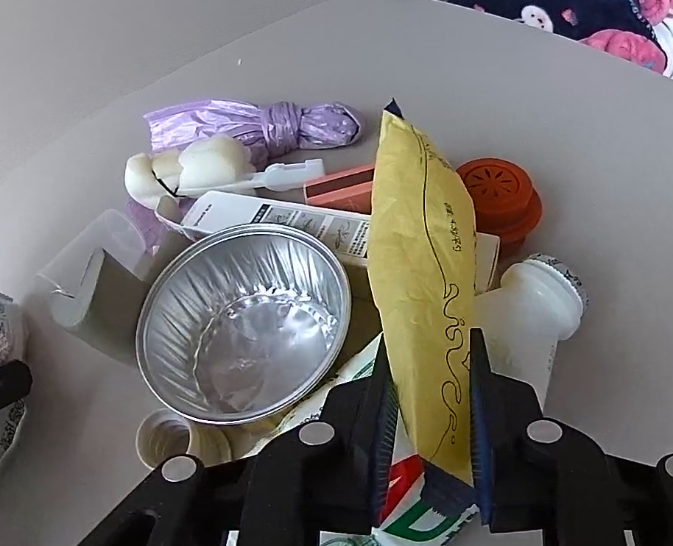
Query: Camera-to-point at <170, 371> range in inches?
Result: 6.4 in, roughly.
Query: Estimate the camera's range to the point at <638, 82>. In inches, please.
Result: About 10.1 in from the camera.
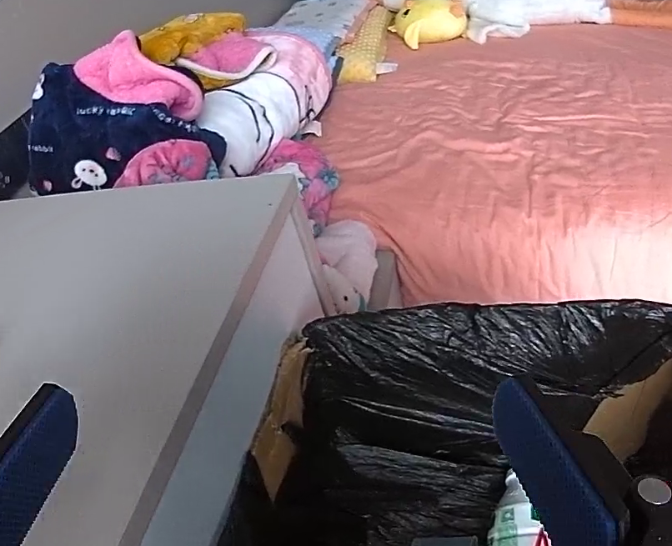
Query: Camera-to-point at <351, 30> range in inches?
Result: 50.6 in, roughly.
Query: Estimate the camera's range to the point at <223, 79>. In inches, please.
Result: About 30.4 in from the camera.
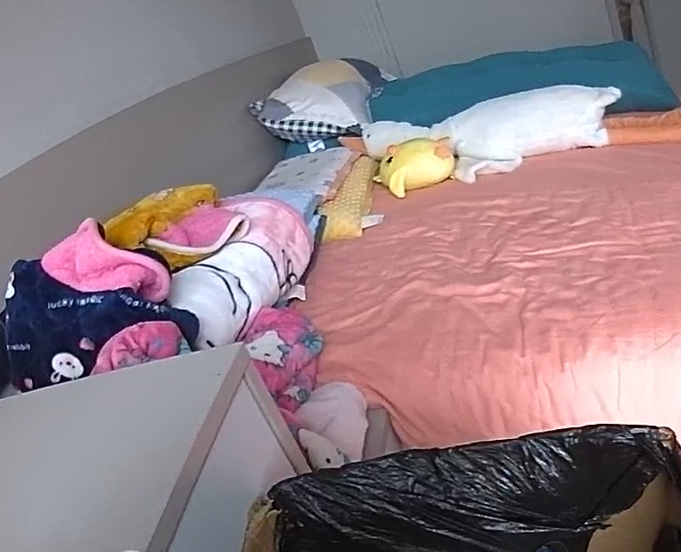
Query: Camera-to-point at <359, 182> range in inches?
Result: 59.8 in, roughly.
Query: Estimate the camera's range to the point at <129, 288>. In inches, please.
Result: About 25.6 in from the camera.
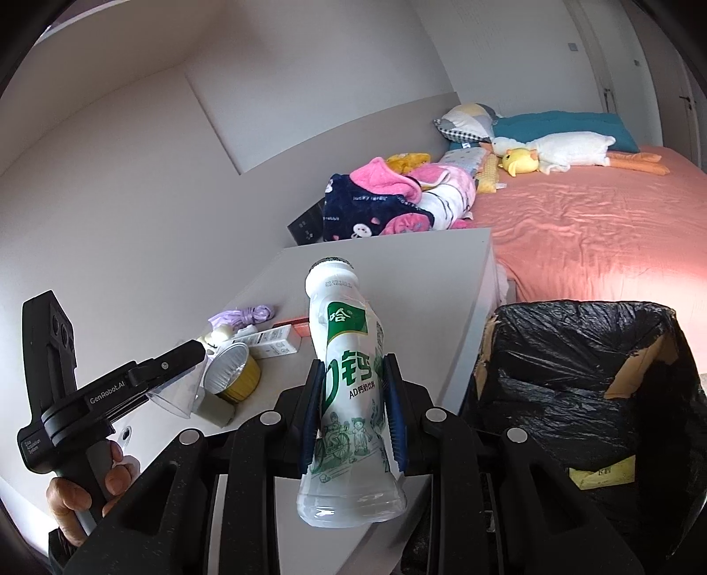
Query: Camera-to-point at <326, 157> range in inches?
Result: 29.9 in, roughly.
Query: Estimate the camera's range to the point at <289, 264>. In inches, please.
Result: About 22.2 in from the camera.
